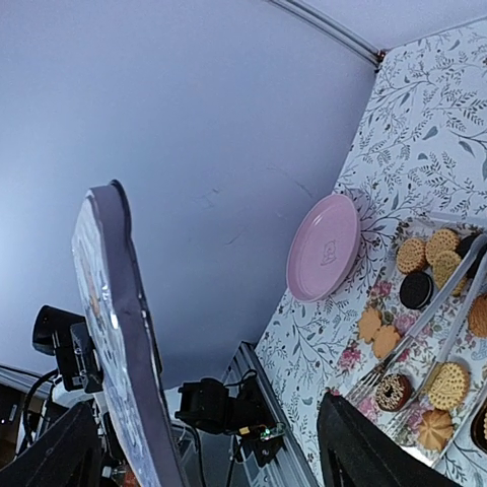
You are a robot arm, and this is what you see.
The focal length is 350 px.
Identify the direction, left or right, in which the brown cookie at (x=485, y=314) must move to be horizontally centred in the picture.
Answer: left
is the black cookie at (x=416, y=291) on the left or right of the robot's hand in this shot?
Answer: right
